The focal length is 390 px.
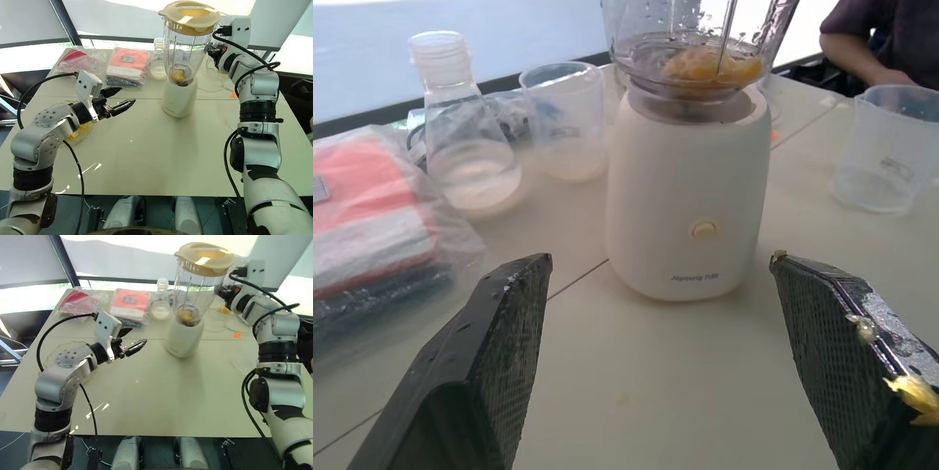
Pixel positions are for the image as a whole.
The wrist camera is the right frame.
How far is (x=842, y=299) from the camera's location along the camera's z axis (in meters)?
0.070

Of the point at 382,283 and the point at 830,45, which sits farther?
the point at 830,45

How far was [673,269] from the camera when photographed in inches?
11.48

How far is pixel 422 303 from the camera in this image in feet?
1.074

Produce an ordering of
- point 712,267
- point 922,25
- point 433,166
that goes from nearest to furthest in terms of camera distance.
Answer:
1. point 712,267
2. point 433,166
3. point 922,25

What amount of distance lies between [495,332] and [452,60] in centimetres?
36.4

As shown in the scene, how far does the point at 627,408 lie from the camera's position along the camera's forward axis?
26.0 centimetres

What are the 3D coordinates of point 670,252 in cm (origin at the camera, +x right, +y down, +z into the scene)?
(3.2, 1.2, 28.2)

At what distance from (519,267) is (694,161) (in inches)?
7.12

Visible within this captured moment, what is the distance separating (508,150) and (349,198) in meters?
0.158

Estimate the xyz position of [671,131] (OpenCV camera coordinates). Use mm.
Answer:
(29, -66, 243)

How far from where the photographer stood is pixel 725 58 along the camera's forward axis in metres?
0.215

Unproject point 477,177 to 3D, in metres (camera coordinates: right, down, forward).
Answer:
(-0.160, -0.062, 0.415)

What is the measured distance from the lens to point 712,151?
0.241 metres

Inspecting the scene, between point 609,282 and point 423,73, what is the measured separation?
253 millimetres

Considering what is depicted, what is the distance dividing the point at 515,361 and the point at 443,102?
368 mm

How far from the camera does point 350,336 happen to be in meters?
0.301

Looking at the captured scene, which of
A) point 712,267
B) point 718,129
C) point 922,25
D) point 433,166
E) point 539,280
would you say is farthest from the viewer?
point 922,25

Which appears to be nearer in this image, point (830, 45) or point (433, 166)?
point (433, 166)

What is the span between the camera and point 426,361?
0.202 feet

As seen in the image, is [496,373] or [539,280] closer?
[496,373]

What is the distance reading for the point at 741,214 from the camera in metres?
0.272
